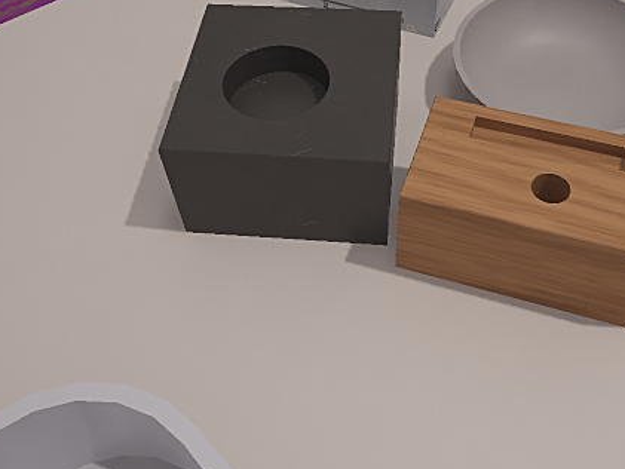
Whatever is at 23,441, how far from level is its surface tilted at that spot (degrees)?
about 90°

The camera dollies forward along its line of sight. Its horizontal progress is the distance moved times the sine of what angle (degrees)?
about 35°

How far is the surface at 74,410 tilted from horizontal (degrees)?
about 90°

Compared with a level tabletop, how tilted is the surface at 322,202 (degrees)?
about 90°

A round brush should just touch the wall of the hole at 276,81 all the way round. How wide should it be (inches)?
about 1.6 in

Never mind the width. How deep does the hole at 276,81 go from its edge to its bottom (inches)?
about 0.5 in

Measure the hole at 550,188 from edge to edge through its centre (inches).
about 0.5 in

